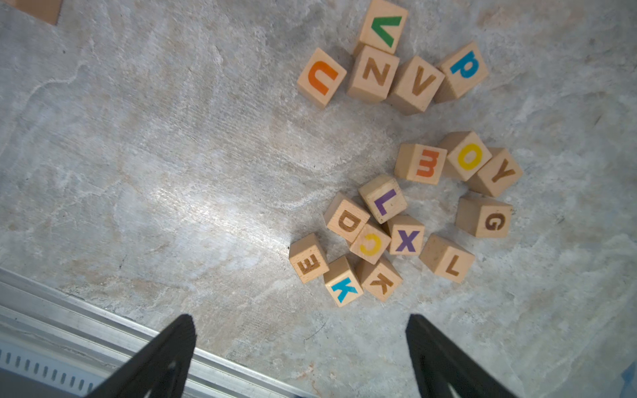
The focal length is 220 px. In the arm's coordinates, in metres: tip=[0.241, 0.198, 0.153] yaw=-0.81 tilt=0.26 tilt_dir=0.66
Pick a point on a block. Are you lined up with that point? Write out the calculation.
Block: pixel (321, 76)
Going straight down, the gripper lands at: (302, 221)
Gap right in the image ≈ 0.015 m
Gap up in the image ≈ 0.122 m
Image right, in the arm's axes = (cos(yaw), sin(yaw)) = (cos(-0.81), sin(-0.81)) = (0.689, -0.724)
Image up, in the arm's axes = (-sin(yaw), cos(yaw)) = (0.724, 0.689)
Move = gap right × image right + gap up × image up = 0.015 × (0.689, -0.724) + 0.122 × (0.724, 0.689) = (0.099, 0.073) m
Target = tip + move = (0.241, 0.198) + (0.099, 0.073) = (0.340, 0.271) m
Length of the move = √(0.099² + 0.073²) = 0.123 m
Lined up (within 0.02 m)? 0.123 ≥ 0.02, so no
